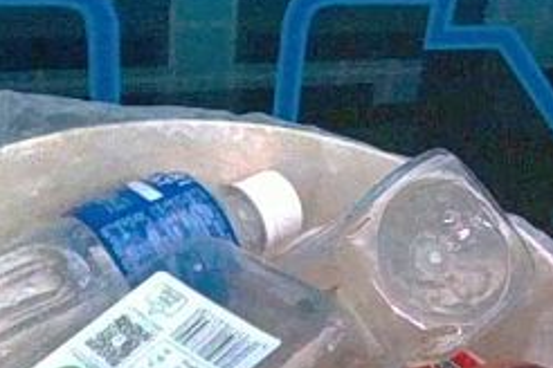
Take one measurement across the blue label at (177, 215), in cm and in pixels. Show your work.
Real size ~ 4.5 cm
Endpoints: (105, 246), (217, 199)
Size in the image = sqrt((217 - 105)**2 + (246 - 199)**2) = 121 px
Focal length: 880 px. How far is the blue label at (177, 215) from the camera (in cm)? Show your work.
Distance = focal length * real size / size in the image = 880 * 4.5 / 121 = 32.7 cm
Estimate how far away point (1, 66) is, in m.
0.48
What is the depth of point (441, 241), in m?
0.27
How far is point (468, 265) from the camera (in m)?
0.27
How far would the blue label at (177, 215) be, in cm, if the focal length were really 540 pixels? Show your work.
Distance = focal length * real size / size in the image = 540 * 4.5 / 121 = 20.1 cm
